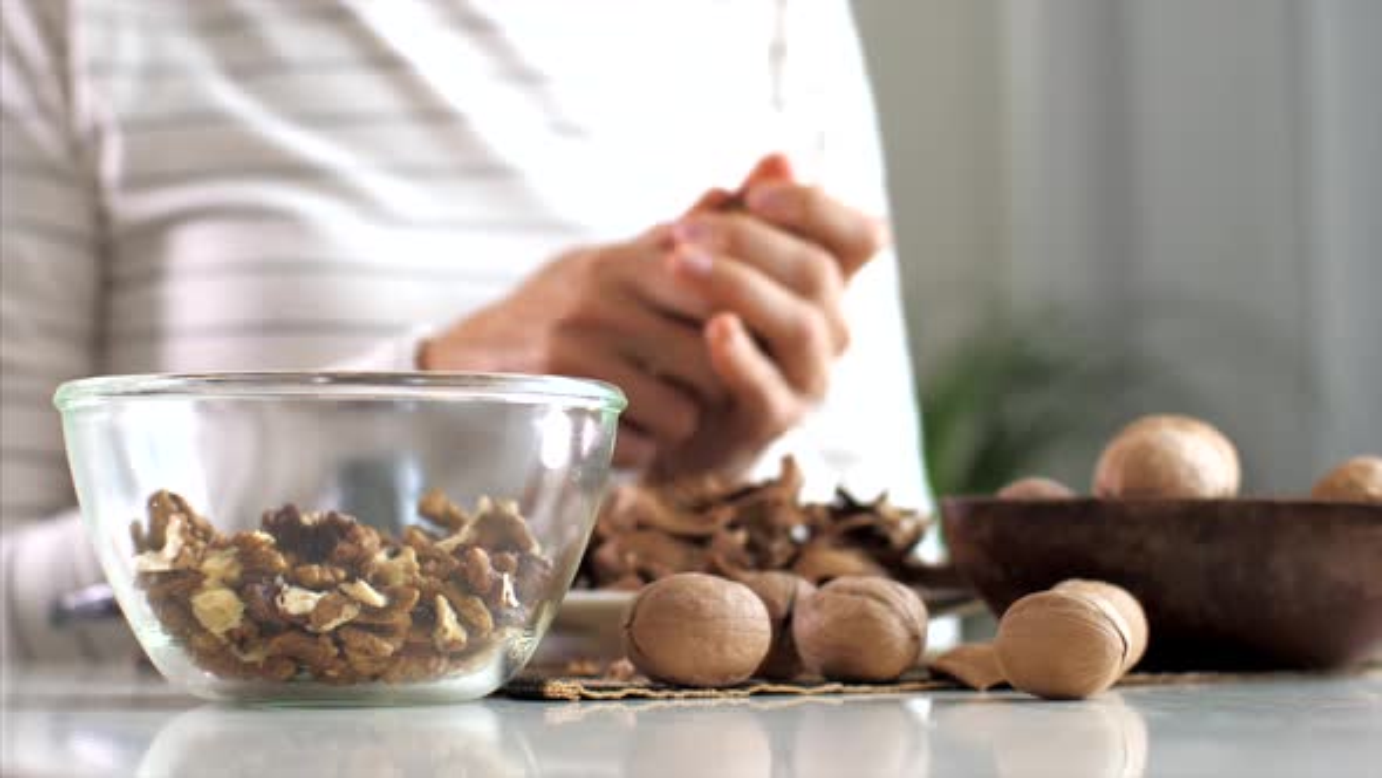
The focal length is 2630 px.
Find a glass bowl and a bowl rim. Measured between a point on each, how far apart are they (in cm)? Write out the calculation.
Glass bowl: at (340, 523), depth ≈ 68.7 cm
Bowl rim: at (345, 390), depth ≈ 69.6 cm
Gap across the image ≈ 3.5 cm
Depth gap = 69.6 − 68.7 = 0.9 cm
Straight-line distance = √(gap across the image² + depth gap²) = √(3.5² + 0.9²) = 3.6 cm
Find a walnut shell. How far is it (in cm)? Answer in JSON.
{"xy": [696, 631], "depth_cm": 72.6}
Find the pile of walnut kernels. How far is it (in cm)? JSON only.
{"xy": [343, 591], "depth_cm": 68.0}
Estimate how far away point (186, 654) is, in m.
0.700
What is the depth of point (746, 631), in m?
0.731
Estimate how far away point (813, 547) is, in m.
0.860
